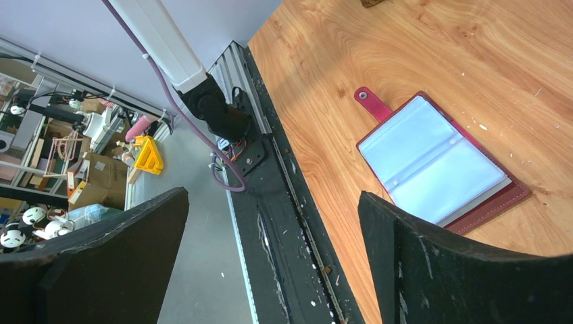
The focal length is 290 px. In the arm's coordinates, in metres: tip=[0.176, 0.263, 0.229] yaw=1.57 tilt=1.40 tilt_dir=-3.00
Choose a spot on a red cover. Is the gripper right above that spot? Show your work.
Red cover: at (508, 197)
Spot straight below the gripper: (418, 250)
Gap right in the image: about 0.087 m
Gap up in the image: about 0.035 m
Image right, in the arm's axes = (cos(yaw), sin(yaw)) = (cos(1.57), sin(1.57)) = (0.001, 1.000)
Image up, in the arm's axes = (-sin(yaw), cos(yaw)) = (-1.000, 0.001)
Move = gap right * image right + gap up * image up = 0.087 * (0.001, 1.000) + 0.035 * (-1.000, 0.001) = (-0.035, 0.087) m
New position = tip + move = (0.176, 0.263) + (-0.035, 0.087) = (0.141, 0.350) m
Length of the move = sqrt((-0.035)^2 + 0.087^2) = 0.094 m
Lined up (within 0.02 m)? 0.094 >= 0.02, so no
